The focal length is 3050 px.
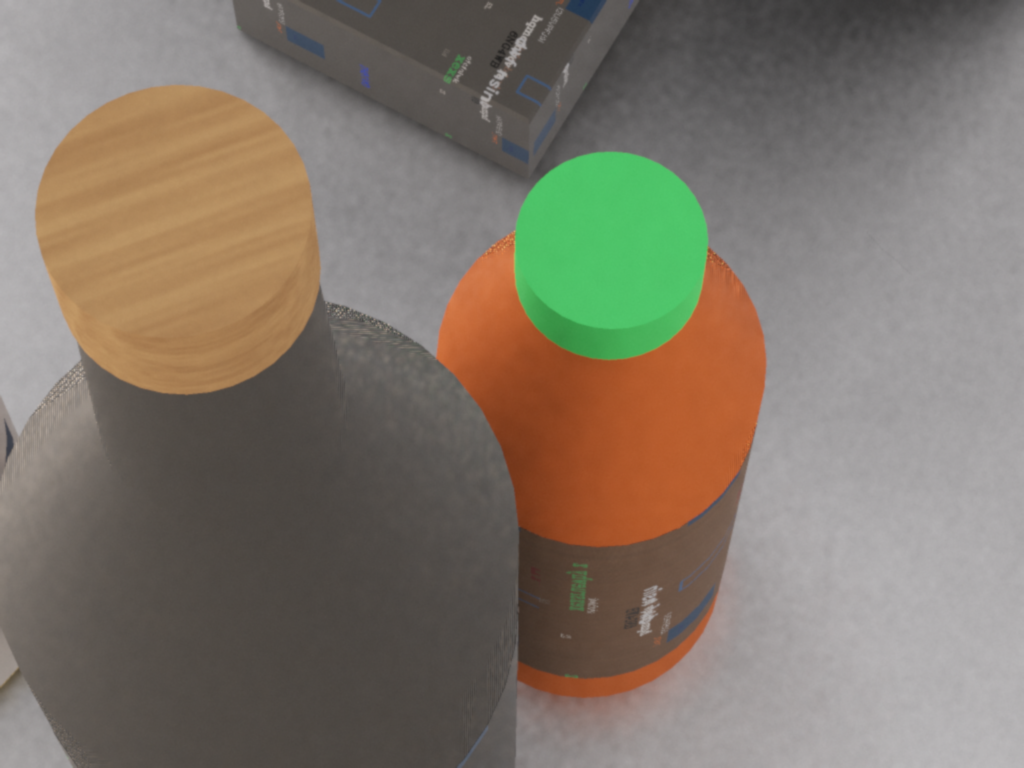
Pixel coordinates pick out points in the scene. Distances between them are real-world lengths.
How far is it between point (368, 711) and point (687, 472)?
10.8cm

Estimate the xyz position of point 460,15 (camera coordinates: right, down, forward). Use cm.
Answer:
(-1.1, -7.8, 64.4)

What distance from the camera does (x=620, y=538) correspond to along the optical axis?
523 mm

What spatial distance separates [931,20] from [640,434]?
0.693ft

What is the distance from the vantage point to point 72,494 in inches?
15.75

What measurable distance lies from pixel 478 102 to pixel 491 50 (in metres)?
0.011

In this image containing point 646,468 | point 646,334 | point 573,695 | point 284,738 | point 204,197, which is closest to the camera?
point 204,197

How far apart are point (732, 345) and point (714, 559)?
0.252 feet

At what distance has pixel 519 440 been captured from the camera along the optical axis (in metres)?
0.504

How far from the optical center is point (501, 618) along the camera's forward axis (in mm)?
432

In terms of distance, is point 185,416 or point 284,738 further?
point 284,738

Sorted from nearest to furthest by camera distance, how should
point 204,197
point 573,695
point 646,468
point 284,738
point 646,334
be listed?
1. point 204,197
2. point 284,738
3. point 646,334
4. point 646,468
5. point 573,695

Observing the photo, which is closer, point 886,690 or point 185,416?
point 185,416

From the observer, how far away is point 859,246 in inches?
25.85

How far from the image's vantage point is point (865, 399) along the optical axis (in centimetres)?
64.4

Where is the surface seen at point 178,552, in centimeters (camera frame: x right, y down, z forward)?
(-4.2, 2.1, 38.8)

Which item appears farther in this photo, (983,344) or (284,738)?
(983,344)

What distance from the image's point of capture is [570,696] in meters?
0.621

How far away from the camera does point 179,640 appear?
40.1 cm

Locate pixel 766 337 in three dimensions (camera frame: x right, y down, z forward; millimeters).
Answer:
(54, -10, 649)

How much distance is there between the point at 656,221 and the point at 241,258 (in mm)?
156

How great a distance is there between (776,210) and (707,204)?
15 millimetres

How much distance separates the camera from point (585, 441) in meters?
0.499
